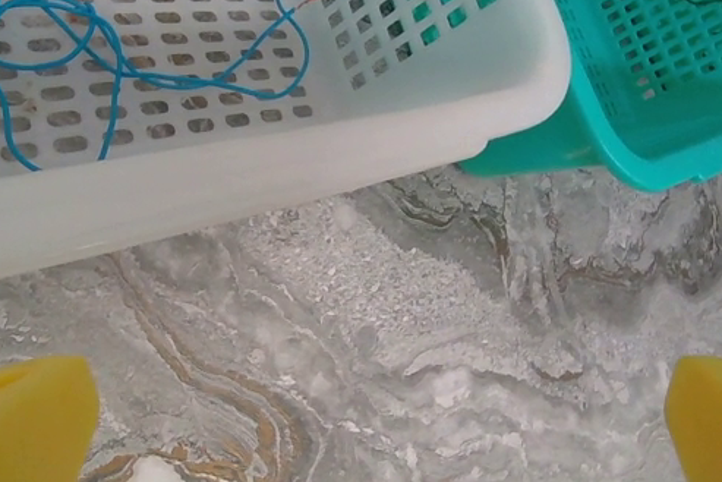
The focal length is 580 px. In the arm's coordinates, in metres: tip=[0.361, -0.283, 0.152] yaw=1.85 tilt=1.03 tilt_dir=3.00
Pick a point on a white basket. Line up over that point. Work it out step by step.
White basket: pixel (337, 157)
Where the gripper would land: (161, 418)
Gap right in the image ≈ 0.003 m
Gap up in the image ≈ 0.053 m
Image right, in the arm's axes = (cos(yaw), sin(yaw)) = (cos(1.85), sin(1.85)) = (-0.276, 0.961)
Image up, in the arm's axes = (-sin(yaw), cos(yaw)) = (-0.961, -0.276)
Move = gap right × image right + gap up × image up = 0.003 × (-0.276, 0.961) + 0.053 × (-0.961, -0.276) = (-0.052, -0.012) m
Target = tip + move = (0.361, -0.283) + (-0.052, -0.012) = (0.309, -0.295) m
Length of the move = √((-0.052)² + (-0.012)²) = 0.053 m
Lined up to begin with (within 0.02 m)? 0.053 ≥ 0.02, so no
